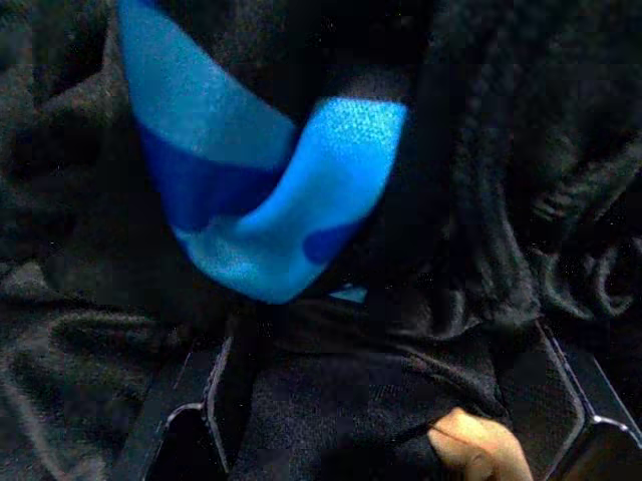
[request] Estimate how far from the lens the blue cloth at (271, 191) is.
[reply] 5.8 centimeters
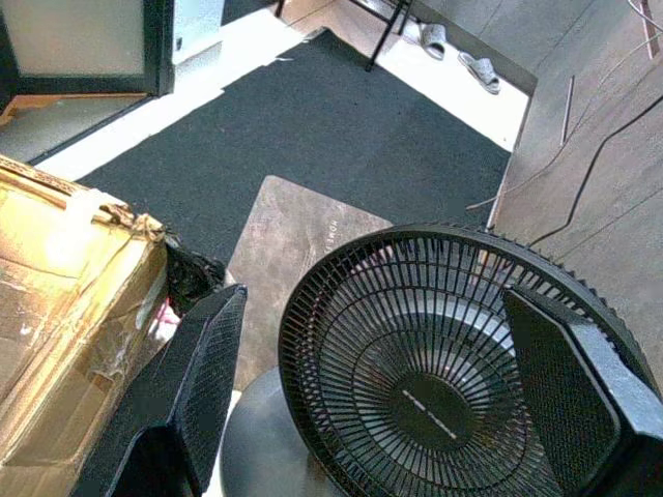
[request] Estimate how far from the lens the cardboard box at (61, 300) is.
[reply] 32.8 centimeters
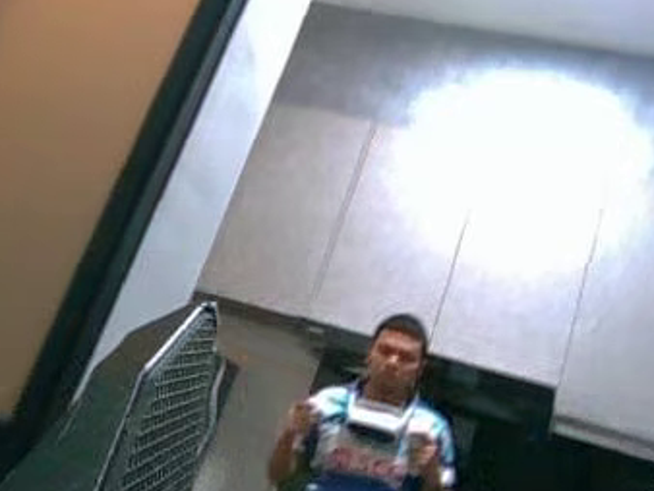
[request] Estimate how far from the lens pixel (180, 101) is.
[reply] 110.9 centimeters
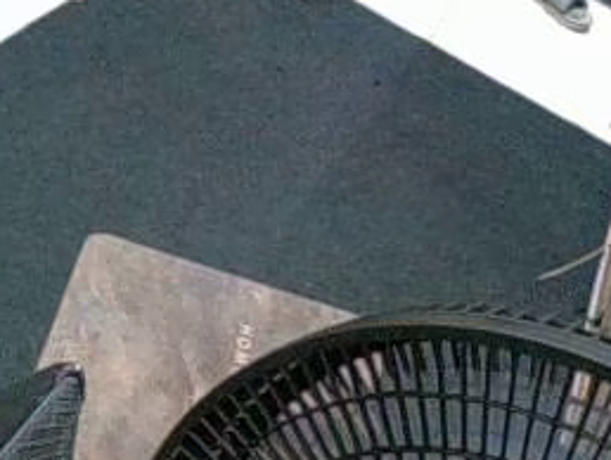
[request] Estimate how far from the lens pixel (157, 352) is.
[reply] 97.4 centimeters
